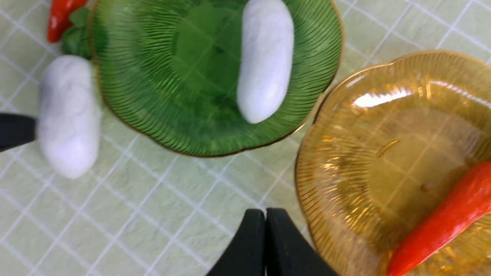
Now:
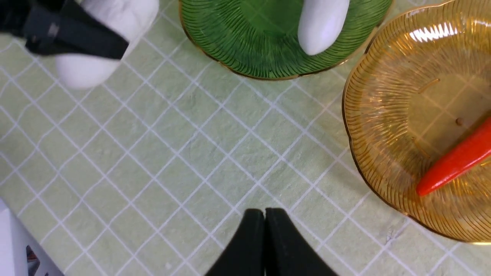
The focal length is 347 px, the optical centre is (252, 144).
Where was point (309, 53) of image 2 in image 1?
[252, 121]
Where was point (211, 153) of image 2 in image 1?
[153, 237]
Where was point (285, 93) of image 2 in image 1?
[232, 163]
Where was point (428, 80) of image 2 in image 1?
[388, 140]
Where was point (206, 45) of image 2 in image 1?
[135, 114]
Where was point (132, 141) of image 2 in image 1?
[60, 227]
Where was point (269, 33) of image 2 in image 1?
[209, 91]
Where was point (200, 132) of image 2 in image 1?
[139, 213]
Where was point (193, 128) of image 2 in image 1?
[130, 208]
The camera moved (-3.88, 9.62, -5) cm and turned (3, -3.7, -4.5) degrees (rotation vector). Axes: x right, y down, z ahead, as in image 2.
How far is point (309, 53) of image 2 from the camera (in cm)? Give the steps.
In image 1: (252, 121)
Lens distortion: small
Without the rotation = (252, 121) rotated by (-3, 3.7, 4.5) degrees = (275, 140)
Shift in y = 140 - 53 = 87 px
Pixels from centre = 140 - 144 = -4 px
Depth = (focal length * move down - pixels from centre * move ahead) / shift = (347 * 9.62 - (-4) * (-5)) / 87 = (3338.14 - 20) / 87 = 3318.14 / 87 = 38.1 cm
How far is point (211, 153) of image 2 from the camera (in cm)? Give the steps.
In image 1: (153, 237)
Lens distortion: small
Without the rotation = (153, 237) rotated by (-3, 3.7, 4.5) degrees = (168, 248)
Shift in y = 248 - 153 = 95 px
Pixels from centre = 248 - 144 = 104 px
Depth = (focal length * move down - pixels from centre * move ahead) / shift = (347 * 9.62 - 104 * (-5)) / 95 = (3338.14 - (-520)) / 95 = 3858.14 / 95 = 40.6 cm
